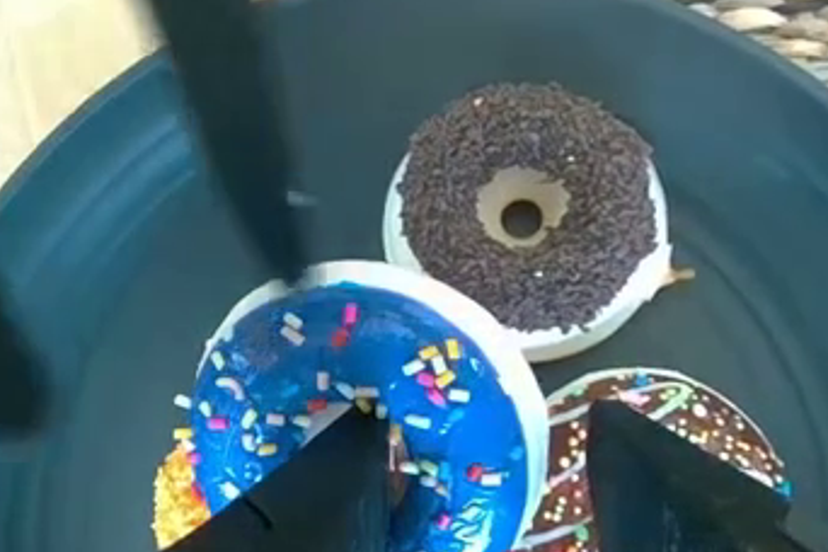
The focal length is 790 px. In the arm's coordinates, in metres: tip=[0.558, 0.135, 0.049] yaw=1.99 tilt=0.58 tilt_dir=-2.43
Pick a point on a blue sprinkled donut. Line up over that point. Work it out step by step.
Blue sprinkled donut: pixel (335, 345)
Where the gripper would land: (498, 446)
Offset right in the picture ≈ -0.018 m
Offset up in the picture ≈ 0.012 m
Picture right, in the arm's axes = (cos(yaw), sin(yaw)) = (cos(1.99), sin(1.99)) = (-0.407, 0.913)
Picture up, in the arm's axes = (-sin(yaw), cos(yaw)) = (-0.913, -0.407)
Move = offset right × picture right + offset up × picture up = -0.018 × (-0.407, 0.913) + 0.012 × (-0.913, -0.407) = (-0.004, -0.021) m
Target = tip + move = (0.558, 0.135) + (-0.004, -0.021) = (0.554, 0.114) m
Length of the move = √((-0.004)² + (-0.021)²) = 0.021 m
Already lined up (within 0.02 m)? 0.021 ≥ 0.02, so no
